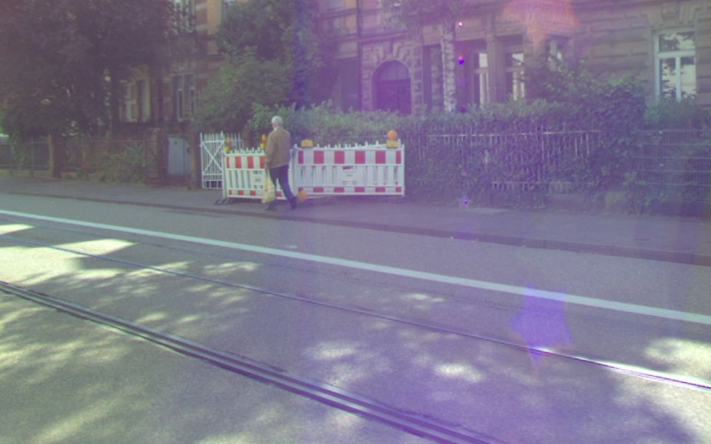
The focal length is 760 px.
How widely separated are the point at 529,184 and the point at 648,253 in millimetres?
4711

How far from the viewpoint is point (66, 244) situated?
11.6 metres

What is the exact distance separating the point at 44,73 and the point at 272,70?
1152 centimetres

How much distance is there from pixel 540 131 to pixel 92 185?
1658 cm

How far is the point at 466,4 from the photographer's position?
16.1m

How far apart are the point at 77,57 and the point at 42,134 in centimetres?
621

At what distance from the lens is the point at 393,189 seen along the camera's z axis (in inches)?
593

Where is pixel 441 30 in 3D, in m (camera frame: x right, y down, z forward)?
(2.23, -4.87, 19.51)

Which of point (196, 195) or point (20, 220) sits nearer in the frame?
point (20, 220)

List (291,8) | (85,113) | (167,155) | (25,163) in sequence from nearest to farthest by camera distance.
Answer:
(167,155)
(291,8)
(85,113)
(25,163)

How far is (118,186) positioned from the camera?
2383 centimetres

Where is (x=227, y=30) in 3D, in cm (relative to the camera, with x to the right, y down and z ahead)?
(-444, -655, 2693)

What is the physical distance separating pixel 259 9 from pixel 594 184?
53.5 feet

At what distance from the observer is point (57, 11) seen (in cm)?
2533

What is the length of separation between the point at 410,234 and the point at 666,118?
4882 mm

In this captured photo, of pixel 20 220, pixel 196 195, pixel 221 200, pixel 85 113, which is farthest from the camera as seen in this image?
pixel 85 113

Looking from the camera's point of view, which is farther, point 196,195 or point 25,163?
point 25,163

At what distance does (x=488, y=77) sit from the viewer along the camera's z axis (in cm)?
1848

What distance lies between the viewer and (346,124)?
16.7 meters

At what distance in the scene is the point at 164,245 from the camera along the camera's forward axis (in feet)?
36.0

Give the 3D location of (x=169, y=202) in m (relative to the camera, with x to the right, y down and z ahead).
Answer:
(-4.20, -0.49, 18.26)

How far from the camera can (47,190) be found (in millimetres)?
23582

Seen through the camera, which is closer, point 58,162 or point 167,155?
point 167,155
